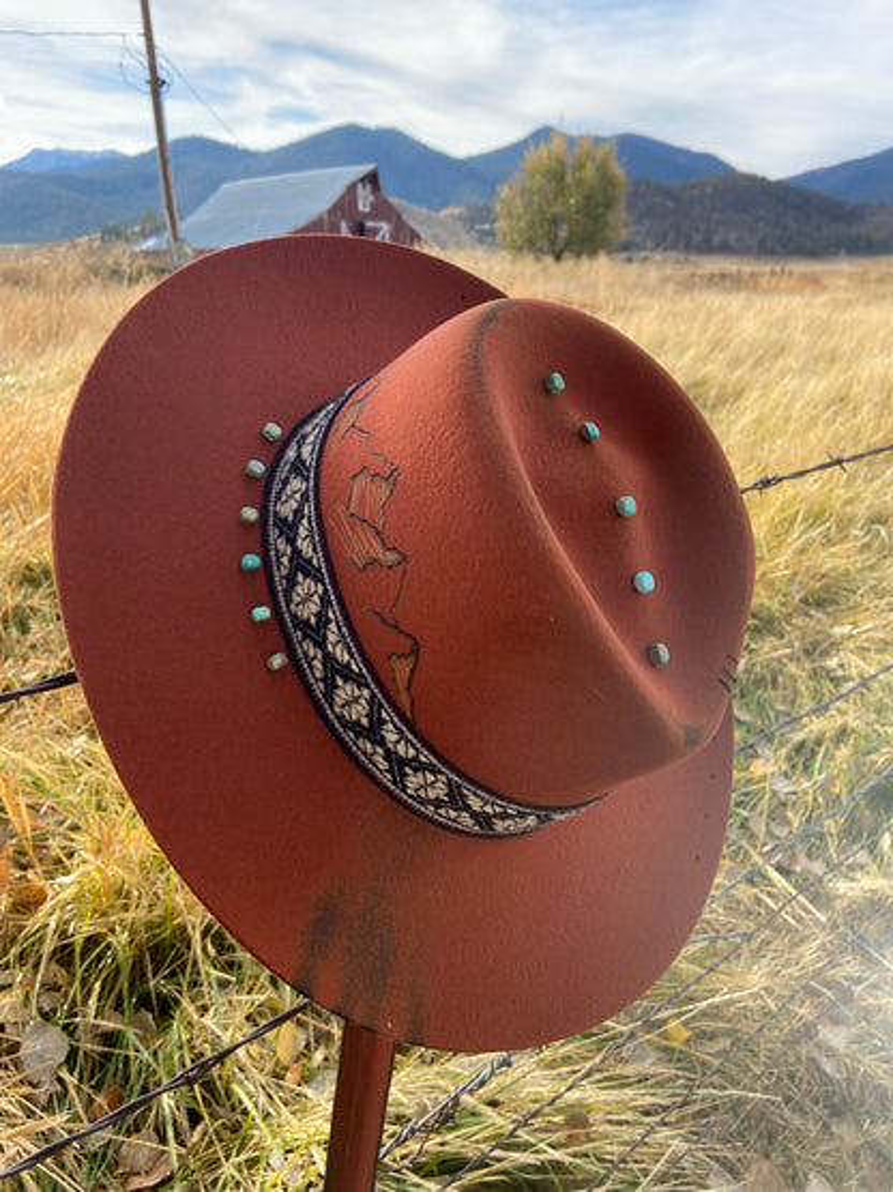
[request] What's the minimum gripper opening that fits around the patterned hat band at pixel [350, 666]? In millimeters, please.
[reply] 25
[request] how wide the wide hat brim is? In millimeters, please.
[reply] 344
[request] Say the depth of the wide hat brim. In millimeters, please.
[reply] 374
